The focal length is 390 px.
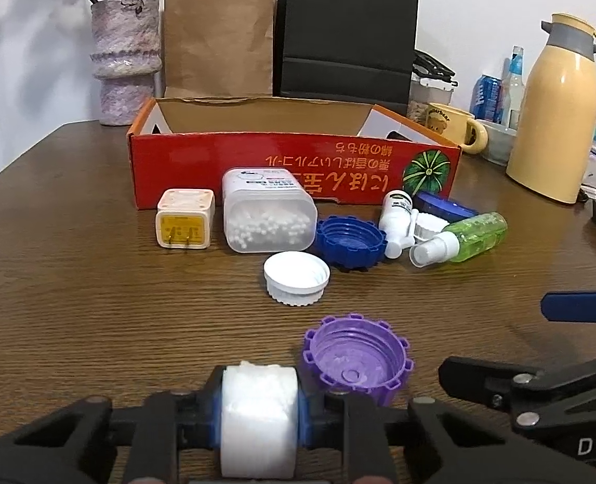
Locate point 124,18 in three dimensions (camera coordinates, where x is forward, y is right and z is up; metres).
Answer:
(0.538, -0.283, 0.393)

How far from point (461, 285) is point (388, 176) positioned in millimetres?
145

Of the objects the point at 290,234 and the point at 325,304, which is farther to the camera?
the point at 290,234

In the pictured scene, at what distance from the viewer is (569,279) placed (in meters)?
0.320

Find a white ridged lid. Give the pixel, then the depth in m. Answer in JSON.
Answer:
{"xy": [296, 278], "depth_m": 0.239}

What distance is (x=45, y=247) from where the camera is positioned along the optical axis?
269 millimetres

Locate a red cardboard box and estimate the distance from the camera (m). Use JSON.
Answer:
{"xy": [264, 161], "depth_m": 0.342}

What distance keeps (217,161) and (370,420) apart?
0.935ft

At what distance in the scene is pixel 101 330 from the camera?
0.654 feet

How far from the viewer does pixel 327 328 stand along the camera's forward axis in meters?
0.192

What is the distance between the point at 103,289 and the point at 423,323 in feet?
0.693

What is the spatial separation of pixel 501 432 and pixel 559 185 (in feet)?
2.019

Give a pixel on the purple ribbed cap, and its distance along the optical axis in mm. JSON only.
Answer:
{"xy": [355, 358], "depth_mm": 191}

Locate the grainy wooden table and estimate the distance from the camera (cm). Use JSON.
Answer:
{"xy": [56, 296], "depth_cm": 22.0}

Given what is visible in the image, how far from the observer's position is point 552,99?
492mm

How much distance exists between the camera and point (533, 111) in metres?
0.528

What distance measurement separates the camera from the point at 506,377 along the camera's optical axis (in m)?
0.131

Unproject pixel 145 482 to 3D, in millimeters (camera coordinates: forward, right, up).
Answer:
(54, -26, -42)

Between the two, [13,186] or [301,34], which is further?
[301,34]

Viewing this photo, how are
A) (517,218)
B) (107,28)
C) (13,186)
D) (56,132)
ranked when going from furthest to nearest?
(56,132) > (107,28) > (517,218) > (13,186)

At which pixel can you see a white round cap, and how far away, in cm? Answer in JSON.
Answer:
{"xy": [259, 420], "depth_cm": 10.4}

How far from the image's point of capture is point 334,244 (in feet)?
0.892
